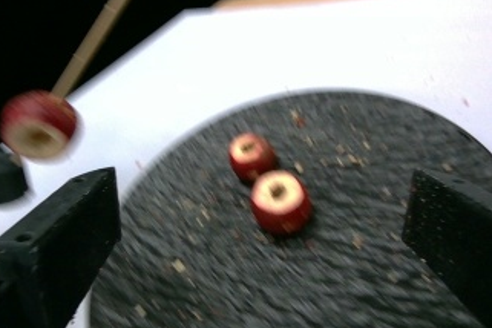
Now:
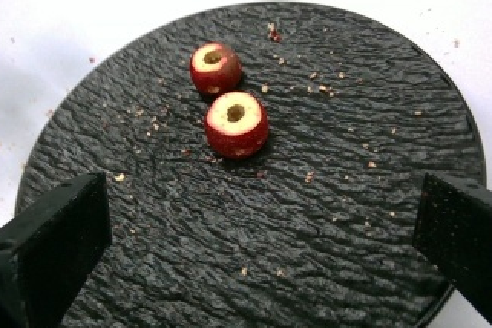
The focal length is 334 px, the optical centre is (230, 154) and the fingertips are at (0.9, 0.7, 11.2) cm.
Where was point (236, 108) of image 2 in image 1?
[276, 185]
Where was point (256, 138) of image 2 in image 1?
[301, 211]
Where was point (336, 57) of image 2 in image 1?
[359, 131]
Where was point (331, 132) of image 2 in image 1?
[370, 198]
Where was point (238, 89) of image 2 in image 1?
[275, 169]
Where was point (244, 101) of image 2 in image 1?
[283, 178]
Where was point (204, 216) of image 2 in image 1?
[264, 293]
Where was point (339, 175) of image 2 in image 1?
[386, 235]
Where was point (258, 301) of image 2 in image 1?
out of view
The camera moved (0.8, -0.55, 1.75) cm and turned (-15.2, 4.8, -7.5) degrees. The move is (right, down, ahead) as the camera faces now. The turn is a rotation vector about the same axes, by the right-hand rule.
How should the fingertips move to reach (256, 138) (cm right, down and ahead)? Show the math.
Same point in image 1: (301, 211)
Lens distortion: small
With the camera's turn undone = (301, 211) rotated by (15.2, -4.8, 7.5) degrees = (269, 129)
Parallax in x = 269 - 256 = 13 px
Pixels from centre = 269 - 230 = 39 px
Depth = (focal length * move right - pixels from centre * move ahead) / parallax = (334 * 0.8 - 39 * 1.75) / 13 = (267.2 - 68.25) / 13 = 198.95 / 13 = 15.3 cm
Right of the camera = (x - centre x) * depth / focal length = (256 - 230) * 15.3 / 334 = 1.2 cm
Down from the camera = (y - centre y) * depth / focal length = (138 - 154) * 15.3 / 334 = -0.7 cm
Offset = (right, down, depth) - fingertips = (1.2, -0.7, 15.3) - (0.9, 0.7, 11.2) = (0.3, -1.4, 4.1) cm
Would the fingertips close on that exact spot? no
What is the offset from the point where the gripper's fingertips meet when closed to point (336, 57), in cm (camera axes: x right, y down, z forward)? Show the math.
Same point in image 1: (359, 131)
Lens distortion: small
With the camera's turn undone = (359, 131) rotated by (15.2, -4.8, 7.5) degrees = (341, 56)
Parallax in x = 341 - 336 = 5 px, too small to triangulate
Estimated depth ≈ 17.8 cm
Right of the camera = (x - centre x) * depth / focal length = (336 - 230) * 17.8 / 334 = 5.6 cm
Down from the camera = (y - centre y) * depth / focal length = (57 - 154) * 17.8 / 334 = -5.2 cm
Offset = (right, down, depth) - fingertips = (5.6, -5.2, 17.8) - (0.9, 0.7, 11.2) = (4.7, -5.9, 6.6) cm
Would the fingertips close on that exact spot? no
